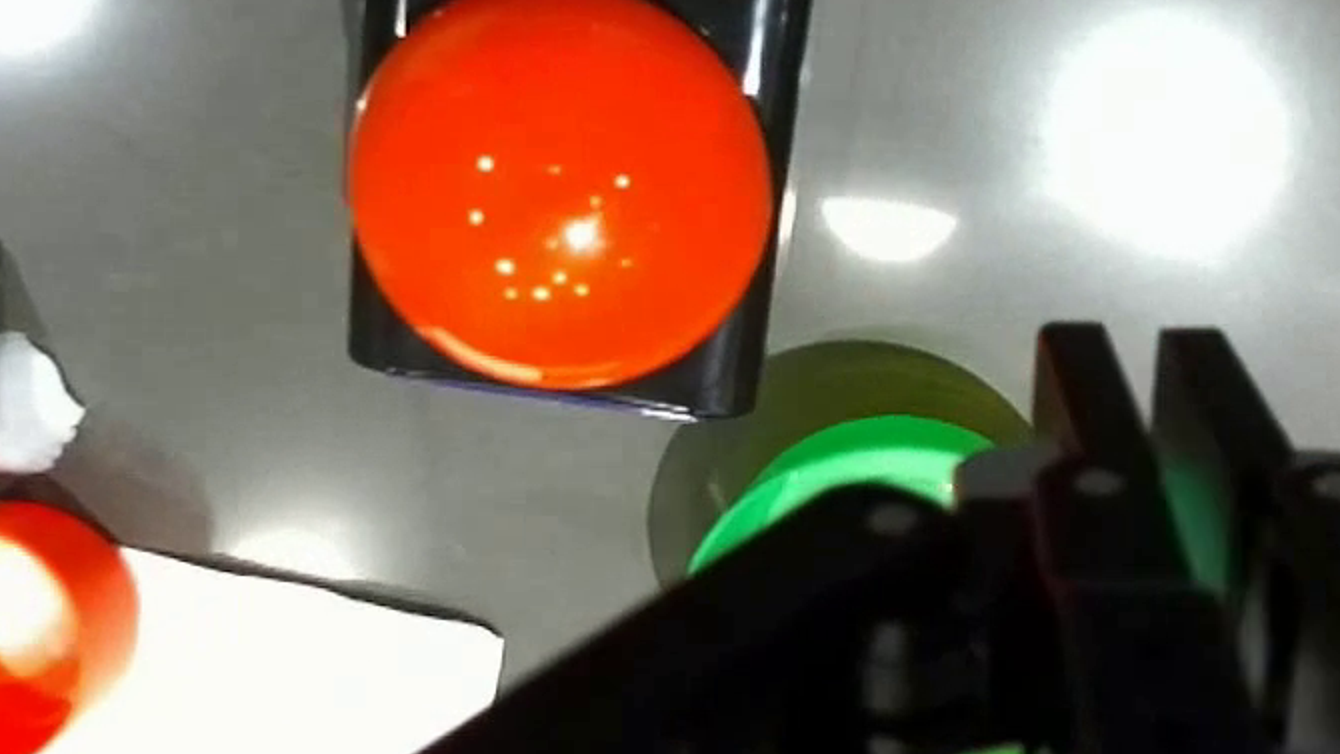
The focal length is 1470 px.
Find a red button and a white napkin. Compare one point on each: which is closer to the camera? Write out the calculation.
Red button: pixel (553, 169), depth ≈ 28.3 cm
White napkin: pixel (295, 683), depth ≈ 45.4 cm
Comparison: 28.3 < 45.4
Closer: red button
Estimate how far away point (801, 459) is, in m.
0.396
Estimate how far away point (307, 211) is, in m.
0.407
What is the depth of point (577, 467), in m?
0.432
